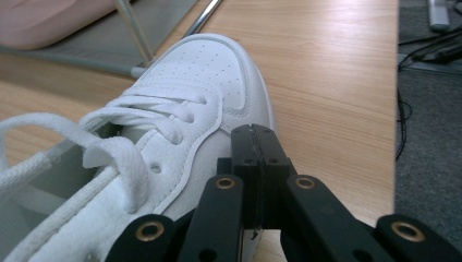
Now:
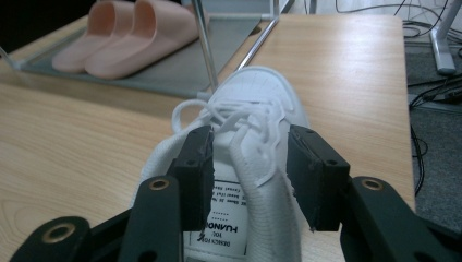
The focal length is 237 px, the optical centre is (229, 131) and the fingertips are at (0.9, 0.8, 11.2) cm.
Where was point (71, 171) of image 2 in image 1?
out of view
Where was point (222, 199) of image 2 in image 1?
out of view
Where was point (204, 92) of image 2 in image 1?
[141, 67]
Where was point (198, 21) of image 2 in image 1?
out of view
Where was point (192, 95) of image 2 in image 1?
[126, 71]
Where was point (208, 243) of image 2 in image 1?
out of view
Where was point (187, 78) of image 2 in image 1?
[126, 47]
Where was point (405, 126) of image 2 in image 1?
[392, 112]
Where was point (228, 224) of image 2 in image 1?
out of view
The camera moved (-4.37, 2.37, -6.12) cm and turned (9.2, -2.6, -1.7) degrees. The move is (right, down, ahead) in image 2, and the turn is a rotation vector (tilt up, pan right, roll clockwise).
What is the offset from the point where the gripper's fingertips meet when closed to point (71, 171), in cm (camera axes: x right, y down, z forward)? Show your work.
Match in image 1: out of view, so can't triangulate
Depth by eye ≈ 26.2 cm
Right of the camera ≈ -17.7 cm
Down from the camera ≈ 4.5 cm
Offset = (right, down, depth) − fingertips = (-17.7, 4.5, 26.2) − (0.9, 0.8, 11.2) = (-18.6, 3.7, 15.0) cm
Is that point where the fingertips would close? no
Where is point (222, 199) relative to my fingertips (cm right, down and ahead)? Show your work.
Match in image 1: out of view, so can't triangulate
Depth by eye ≈ 13.0 cm
Right of the camera = (x − centre x) × depth / focal length = (222 − 229) × 13.0 / 237 = -0.4 cm
Down from the camera = (y − centre y) × depth / focal length = (199 − 131) × 13.0 / 237 = 3.7 cm
Offset = (right, down, depth) − fingertips = (-0.4, 3.7, 13.0) − (0.9, 0.8, 11.2) = (-1.3, 2.9, 1.8) cm
Is that point where the fingertips would close? no
